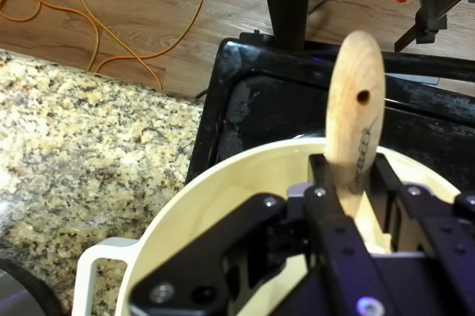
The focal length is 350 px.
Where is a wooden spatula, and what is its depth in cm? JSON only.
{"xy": [352, 75], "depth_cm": 13.8}
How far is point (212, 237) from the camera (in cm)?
10.1
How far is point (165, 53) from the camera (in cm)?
124.0
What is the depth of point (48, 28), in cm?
124.2
